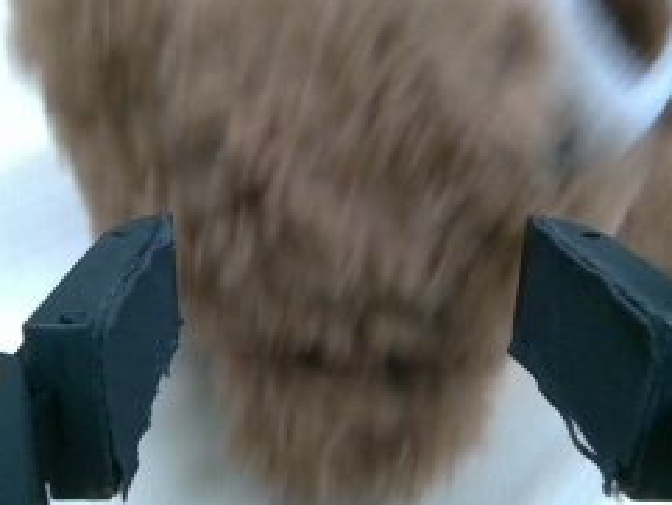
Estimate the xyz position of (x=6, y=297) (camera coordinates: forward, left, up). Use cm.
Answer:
(16.1, 9.0, -1.2)

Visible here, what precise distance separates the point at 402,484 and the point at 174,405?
0.058m

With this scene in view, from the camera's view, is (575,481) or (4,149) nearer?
(575,481)

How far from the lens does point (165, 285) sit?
8.9 cm

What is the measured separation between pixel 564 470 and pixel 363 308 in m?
0.087

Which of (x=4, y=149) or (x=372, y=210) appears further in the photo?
(x=4, y=149)

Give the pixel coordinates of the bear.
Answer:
(322, 146)

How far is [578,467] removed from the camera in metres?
0.158

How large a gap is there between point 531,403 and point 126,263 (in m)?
0.124

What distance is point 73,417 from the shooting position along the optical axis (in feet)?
0.225

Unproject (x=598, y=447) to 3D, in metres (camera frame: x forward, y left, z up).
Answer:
(0.080, -0.033, -0.025)

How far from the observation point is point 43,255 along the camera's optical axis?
6.73 inches

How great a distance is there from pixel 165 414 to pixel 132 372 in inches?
3.05

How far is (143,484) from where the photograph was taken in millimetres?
137

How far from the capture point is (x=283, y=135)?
0.307 ft

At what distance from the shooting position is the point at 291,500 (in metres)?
0.134

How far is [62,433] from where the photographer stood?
0.227 ft
